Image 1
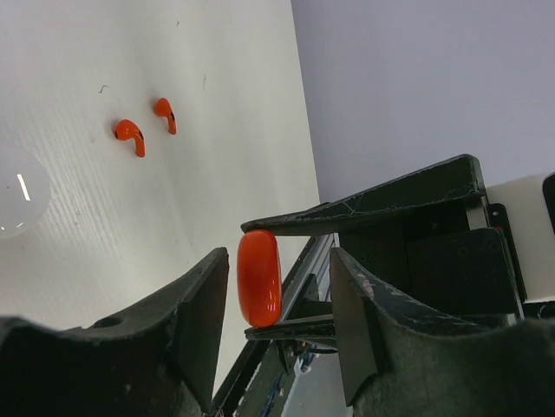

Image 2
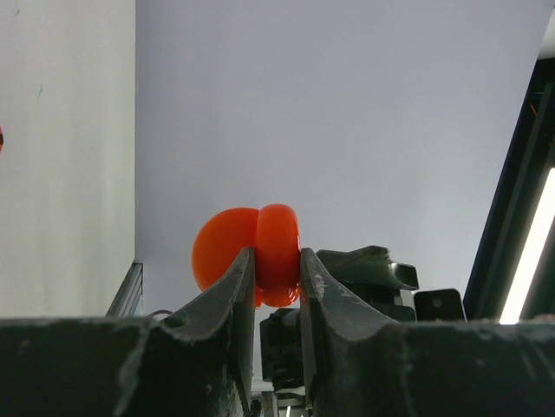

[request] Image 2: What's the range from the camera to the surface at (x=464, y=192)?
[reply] 86.2cm
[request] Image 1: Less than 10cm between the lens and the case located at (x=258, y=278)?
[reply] nope
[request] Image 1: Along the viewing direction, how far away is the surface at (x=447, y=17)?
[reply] 60.7cm
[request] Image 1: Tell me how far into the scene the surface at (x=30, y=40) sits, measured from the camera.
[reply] 19.2cm
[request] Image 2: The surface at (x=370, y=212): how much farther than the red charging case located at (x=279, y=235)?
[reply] 68.6cm
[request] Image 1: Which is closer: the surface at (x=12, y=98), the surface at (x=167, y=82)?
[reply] the surface at (x=12, y=98)
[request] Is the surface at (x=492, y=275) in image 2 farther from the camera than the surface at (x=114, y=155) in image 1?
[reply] yep
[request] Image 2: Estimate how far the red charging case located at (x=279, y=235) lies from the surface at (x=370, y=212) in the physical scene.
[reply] 71.9cm
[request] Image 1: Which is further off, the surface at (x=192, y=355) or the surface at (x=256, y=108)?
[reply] the surface at (x=256, y=108)
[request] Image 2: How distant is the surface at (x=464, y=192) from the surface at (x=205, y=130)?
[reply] 65.8cm
